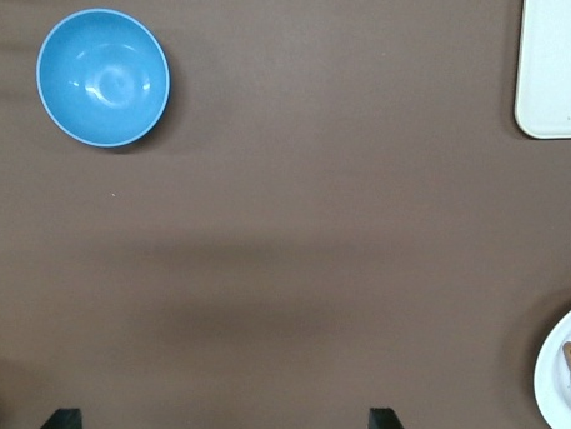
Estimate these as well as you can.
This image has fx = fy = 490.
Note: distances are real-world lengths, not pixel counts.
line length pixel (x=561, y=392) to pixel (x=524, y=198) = 25.4 centimeters.
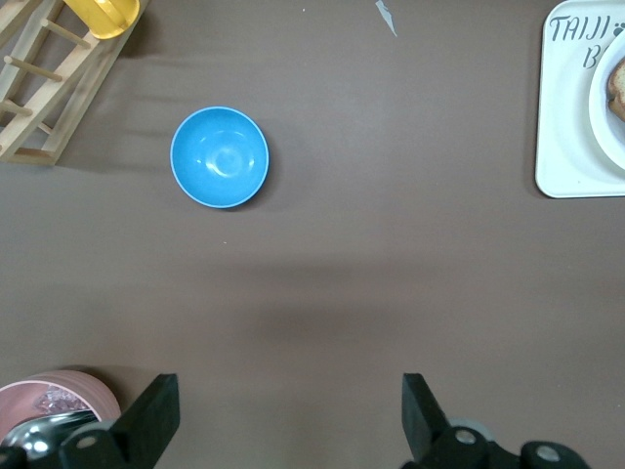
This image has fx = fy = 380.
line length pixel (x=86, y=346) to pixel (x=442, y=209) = 61.1 centimeters.
